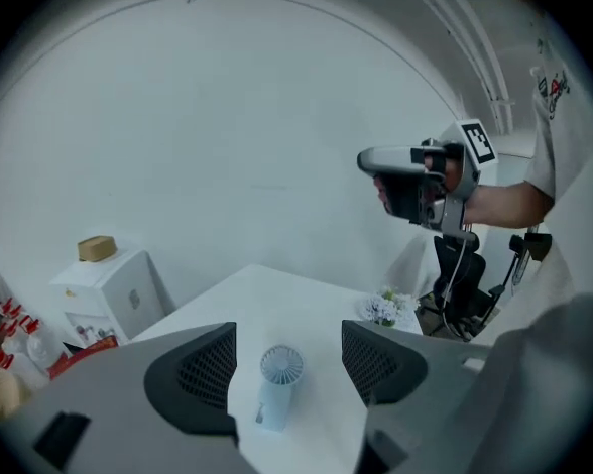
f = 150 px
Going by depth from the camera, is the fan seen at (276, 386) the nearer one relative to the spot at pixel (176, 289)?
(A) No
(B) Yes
B
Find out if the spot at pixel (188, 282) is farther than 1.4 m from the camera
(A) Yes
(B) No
B
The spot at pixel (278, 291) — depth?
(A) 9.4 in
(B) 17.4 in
B
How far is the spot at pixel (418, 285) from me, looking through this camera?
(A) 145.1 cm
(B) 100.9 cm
A
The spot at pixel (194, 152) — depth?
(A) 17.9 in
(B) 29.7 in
A
